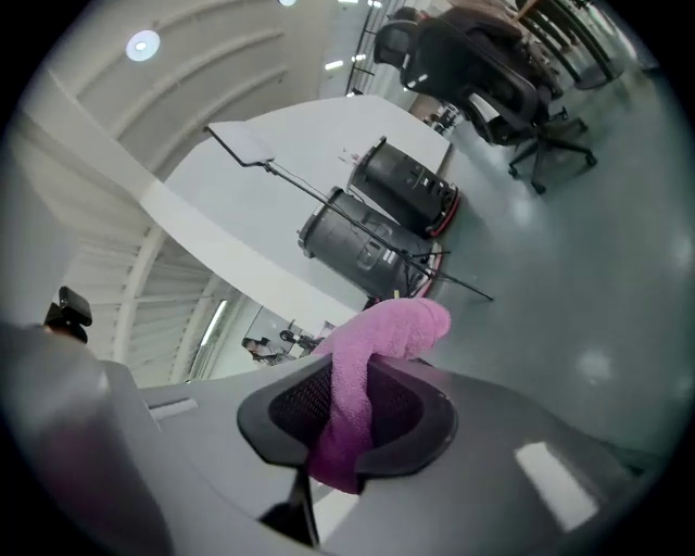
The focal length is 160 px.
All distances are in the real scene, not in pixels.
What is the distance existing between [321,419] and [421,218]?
163.7 centimetres

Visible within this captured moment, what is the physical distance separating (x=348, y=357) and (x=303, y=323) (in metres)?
0.896

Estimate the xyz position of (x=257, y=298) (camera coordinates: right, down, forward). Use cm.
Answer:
(-52.4, 12.4, 86.3)

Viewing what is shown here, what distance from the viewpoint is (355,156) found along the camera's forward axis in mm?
1672

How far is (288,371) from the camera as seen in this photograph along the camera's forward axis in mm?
74

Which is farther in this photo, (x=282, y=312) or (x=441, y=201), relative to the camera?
(x=441, y=201)

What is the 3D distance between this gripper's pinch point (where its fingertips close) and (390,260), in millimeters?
1095

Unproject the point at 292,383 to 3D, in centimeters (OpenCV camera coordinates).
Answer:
(-2.6, 4.9, 6.5)

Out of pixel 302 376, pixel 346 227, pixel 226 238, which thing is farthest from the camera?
pixel 346 227

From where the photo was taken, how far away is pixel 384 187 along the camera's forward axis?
53.73 inches

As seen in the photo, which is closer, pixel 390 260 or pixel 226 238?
pixel 226 238

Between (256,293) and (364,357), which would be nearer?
(364,357)

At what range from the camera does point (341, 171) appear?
1.623 metres

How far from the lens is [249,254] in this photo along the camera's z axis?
0.856m

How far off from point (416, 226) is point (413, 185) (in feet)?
1.289

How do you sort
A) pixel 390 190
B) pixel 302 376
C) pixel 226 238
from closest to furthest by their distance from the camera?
pixel 302 376 → pixel 226 238 → pixel 390 190

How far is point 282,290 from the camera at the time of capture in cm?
89.9

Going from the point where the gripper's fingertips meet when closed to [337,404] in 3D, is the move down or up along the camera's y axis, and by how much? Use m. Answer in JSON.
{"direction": "down", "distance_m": 0.023}

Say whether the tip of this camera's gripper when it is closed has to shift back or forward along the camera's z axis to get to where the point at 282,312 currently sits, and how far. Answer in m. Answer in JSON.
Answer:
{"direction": "forward", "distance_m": 0.786}

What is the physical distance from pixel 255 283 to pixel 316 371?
938mm

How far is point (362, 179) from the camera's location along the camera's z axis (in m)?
1.413

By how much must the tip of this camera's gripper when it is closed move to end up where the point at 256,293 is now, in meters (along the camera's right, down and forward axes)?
(-0.523, 0.047, 0.755)

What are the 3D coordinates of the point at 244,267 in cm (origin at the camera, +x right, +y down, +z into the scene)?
(-60.1, -4.9, 84.9)

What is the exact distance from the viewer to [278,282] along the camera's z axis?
0.895 m

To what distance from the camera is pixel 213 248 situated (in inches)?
31.59

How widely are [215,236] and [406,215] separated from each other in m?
1.531

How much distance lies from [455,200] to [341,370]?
1797 mm
